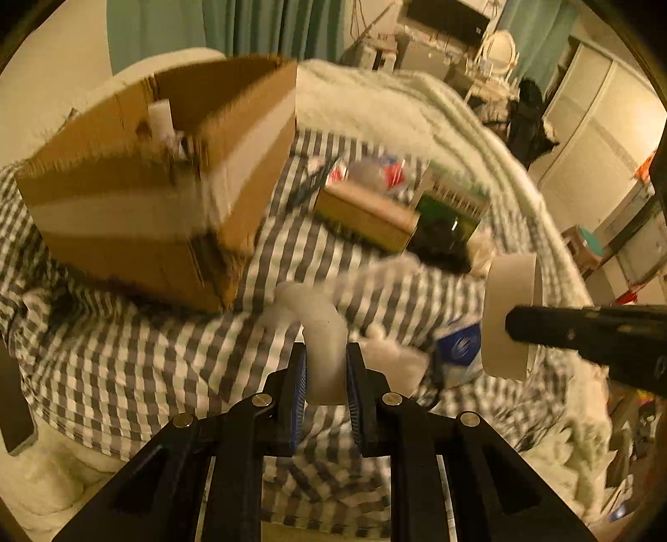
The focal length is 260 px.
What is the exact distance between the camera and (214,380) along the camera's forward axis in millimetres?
171

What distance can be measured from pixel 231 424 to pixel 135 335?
178mm

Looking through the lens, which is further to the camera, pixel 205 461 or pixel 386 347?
pixel 386 347

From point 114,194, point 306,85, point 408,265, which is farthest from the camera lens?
point 306,85

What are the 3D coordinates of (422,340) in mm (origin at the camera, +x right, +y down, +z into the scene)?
(89, 68, 240)

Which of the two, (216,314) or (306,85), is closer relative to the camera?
(216,314)

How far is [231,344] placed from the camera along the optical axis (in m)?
0.189

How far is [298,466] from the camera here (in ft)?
0.517

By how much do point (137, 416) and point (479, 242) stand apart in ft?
1.347

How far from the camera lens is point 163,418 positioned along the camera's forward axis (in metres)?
0.151

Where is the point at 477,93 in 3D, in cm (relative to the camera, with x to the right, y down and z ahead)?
(115.0, -143.1, 146.5)

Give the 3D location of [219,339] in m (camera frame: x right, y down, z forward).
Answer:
(-0.091, 0.054, 0.188)

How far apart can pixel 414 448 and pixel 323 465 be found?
0.153 meters

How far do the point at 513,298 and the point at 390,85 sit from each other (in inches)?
29.58

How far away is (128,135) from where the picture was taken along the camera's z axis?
0.732ft

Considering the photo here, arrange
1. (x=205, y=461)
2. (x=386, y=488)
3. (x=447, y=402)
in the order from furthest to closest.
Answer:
(x=447, y=402), (x=386, y=488), (x=205, y=461)

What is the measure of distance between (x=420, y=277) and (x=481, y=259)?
105mm

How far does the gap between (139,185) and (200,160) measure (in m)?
0.039

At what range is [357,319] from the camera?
0.757 feet

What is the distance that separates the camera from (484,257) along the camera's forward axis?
0.292 metres

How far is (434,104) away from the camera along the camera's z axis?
56.4cm

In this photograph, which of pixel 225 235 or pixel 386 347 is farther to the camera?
pixel 386 347

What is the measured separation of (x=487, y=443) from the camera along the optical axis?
5.2 cm
